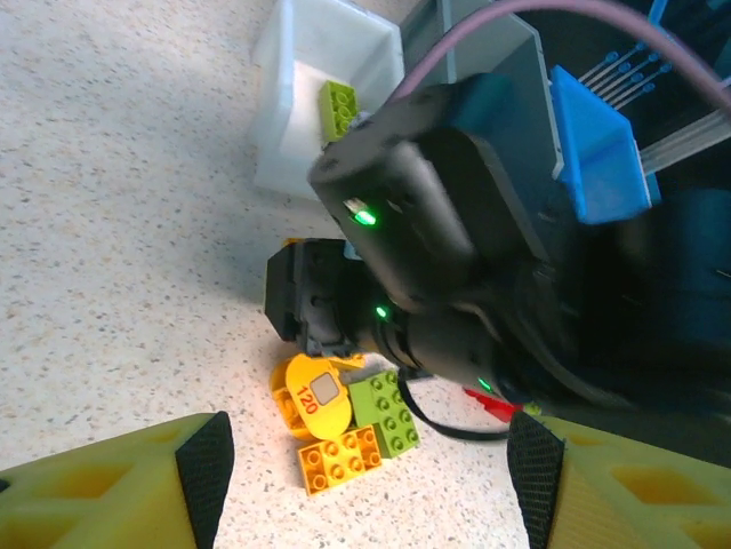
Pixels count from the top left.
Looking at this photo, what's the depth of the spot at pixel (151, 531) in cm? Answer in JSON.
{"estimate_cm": 6.1}
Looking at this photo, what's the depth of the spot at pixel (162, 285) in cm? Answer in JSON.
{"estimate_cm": 30.9}
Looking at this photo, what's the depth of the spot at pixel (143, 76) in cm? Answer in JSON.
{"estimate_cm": 35.1}
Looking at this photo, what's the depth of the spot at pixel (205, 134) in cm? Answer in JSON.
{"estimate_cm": 36.5}
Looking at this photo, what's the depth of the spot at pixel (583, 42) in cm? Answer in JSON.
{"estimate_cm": 69.8}
